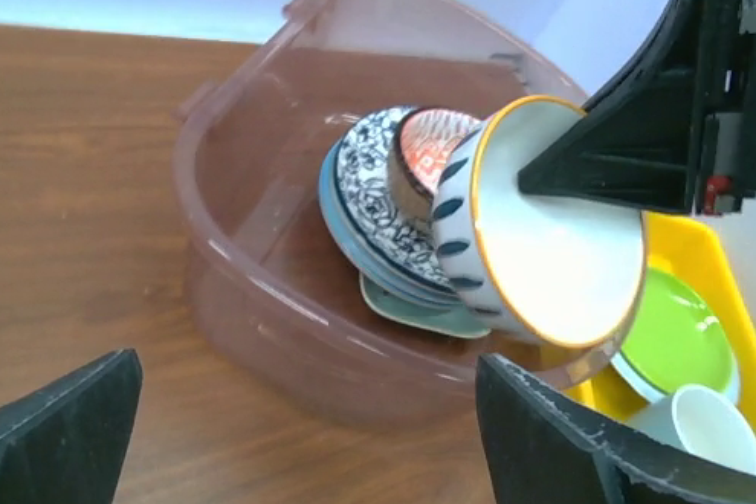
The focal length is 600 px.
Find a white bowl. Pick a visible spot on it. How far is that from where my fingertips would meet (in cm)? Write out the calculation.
Where the fingertips would meet: pixel (305, 370), depth ≈ 14.8 cm
White bowl: pixel (547, 268), depth ≈ 29.9 cm
Ahead = object depth − fingertip depth = 29.9 − 14.8 = 15.1 cm
Right of the fingertips ≈ 11.4 cm
Down from the fingertips ≈ -2.7 cm
Total distance = √(ahead² + right² + down²) = √(15.1² + 11.4² + (-2.7)²) = 19.1 cm
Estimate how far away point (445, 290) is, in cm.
47.9
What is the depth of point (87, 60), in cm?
58.9
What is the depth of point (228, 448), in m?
0.427
